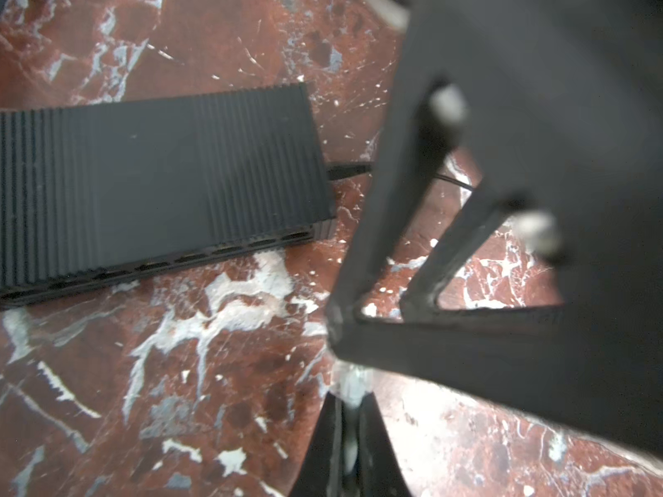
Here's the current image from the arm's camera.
The Euclidean distance from the point at (364, 126) to the marble table at (213, 408) measures 0.154 metres.
The range from the camera to the black ribbed switch at (135, 184) is 0.115 metres.
The distance between the camera and the point at (301, 76) comes out to 0.167 metres.
The z-distance from the camera to the point at (125, 38) is 0.160 metres.
